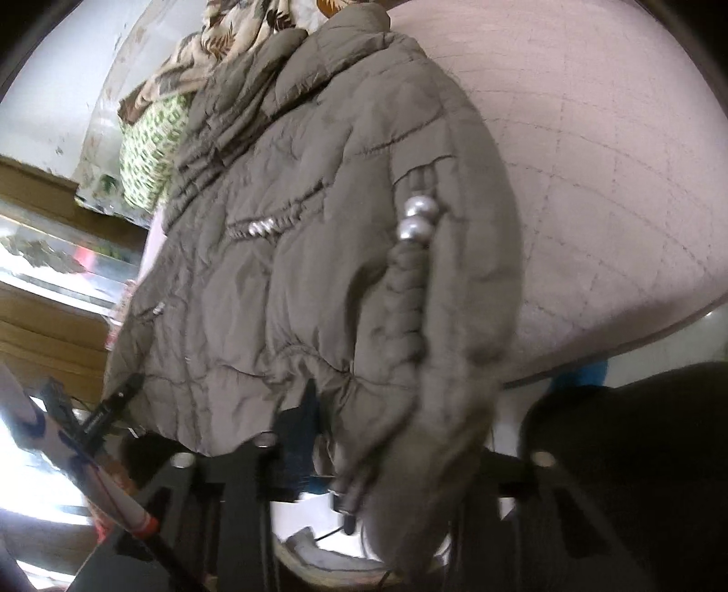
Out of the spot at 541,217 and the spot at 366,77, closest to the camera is the spot at 541,217.
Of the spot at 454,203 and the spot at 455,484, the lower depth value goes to the spot at 455,484.
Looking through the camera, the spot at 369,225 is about 10.8 cm away.
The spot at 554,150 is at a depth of 9.8 cm.
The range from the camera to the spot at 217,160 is 30.9 cm.
